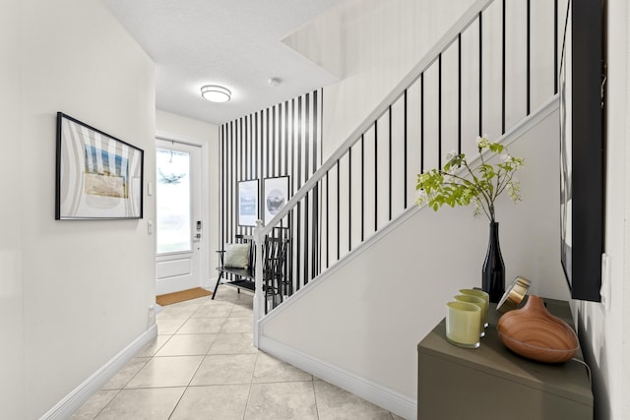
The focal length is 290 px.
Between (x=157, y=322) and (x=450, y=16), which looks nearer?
(x=450, y=16)

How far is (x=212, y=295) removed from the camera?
14.2 feet

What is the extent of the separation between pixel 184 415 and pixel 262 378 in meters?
0.58

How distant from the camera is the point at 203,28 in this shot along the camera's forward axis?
2332 mm

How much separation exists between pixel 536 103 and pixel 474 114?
398mm

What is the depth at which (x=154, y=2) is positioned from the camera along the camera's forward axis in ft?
6.70

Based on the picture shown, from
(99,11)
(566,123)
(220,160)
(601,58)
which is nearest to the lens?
(601,58)

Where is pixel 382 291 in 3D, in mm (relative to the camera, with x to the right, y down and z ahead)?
(425, 515, 1825)

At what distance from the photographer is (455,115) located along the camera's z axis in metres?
2.44

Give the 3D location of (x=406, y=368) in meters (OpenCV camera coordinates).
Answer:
(0.55, 0.95, 1.74)

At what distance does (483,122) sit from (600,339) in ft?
6.32

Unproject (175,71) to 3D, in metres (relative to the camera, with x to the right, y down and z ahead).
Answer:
(-1.45, -1.44, 3.01)

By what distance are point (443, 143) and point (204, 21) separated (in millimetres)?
2180

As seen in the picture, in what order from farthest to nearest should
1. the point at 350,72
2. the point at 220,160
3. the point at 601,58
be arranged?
the point at 220,160 > the point at 350,72 > the point at 601,58

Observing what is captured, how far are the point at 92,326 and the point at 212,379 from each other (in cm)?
93

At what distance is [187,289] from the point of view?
4598 mm

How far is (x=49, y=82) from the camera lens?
165 centimetres

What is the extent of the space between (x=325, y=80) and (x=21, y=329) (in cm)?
320

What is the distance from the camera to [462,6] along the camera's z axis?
96.2 inches

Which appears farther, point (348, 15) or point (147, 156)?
point (348, 15)

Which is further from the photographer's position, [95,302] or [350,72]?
[350,72]

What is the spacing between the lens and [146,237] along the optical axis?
2.74 meters

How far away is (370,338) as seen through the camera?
1.90 metres
